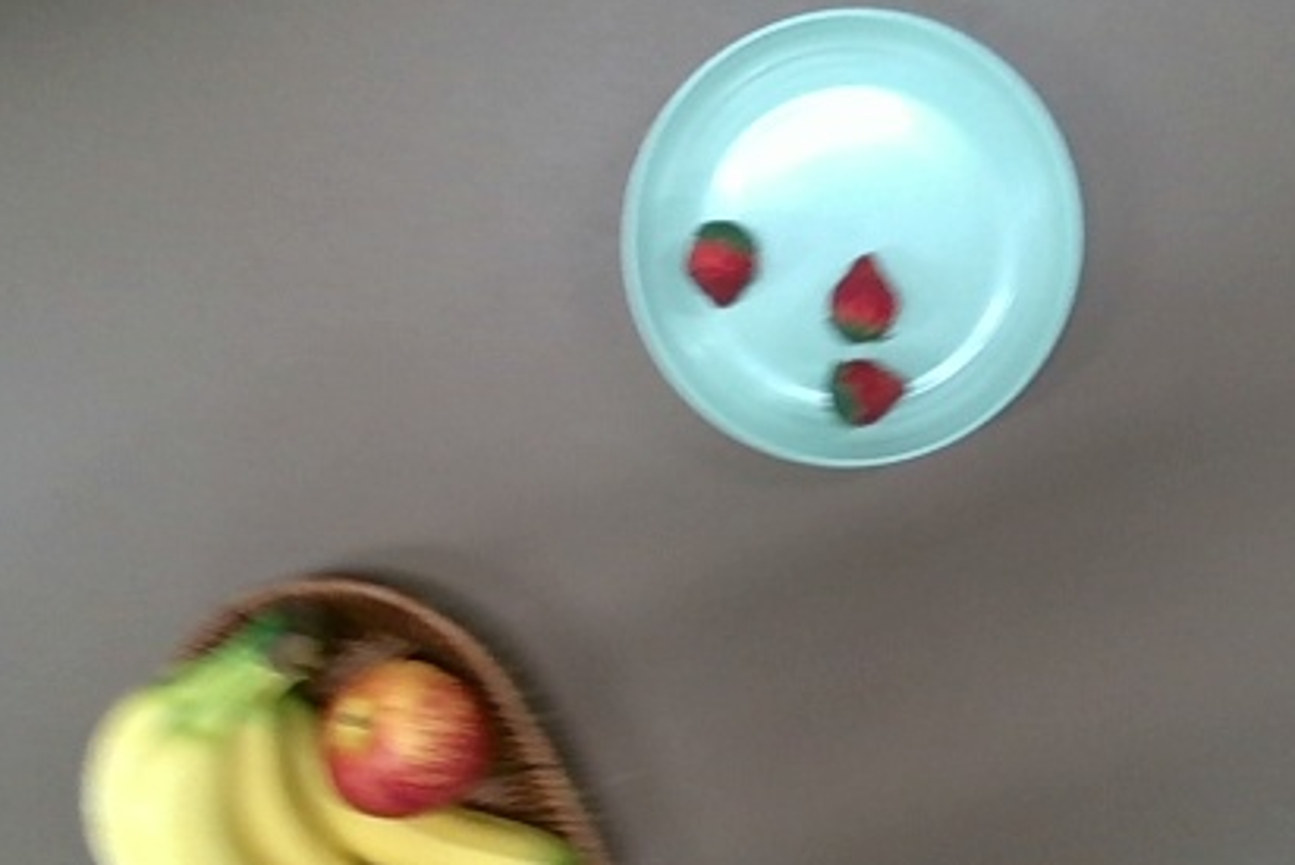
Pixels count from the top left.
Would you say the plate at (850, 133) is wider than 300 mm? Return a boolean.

false

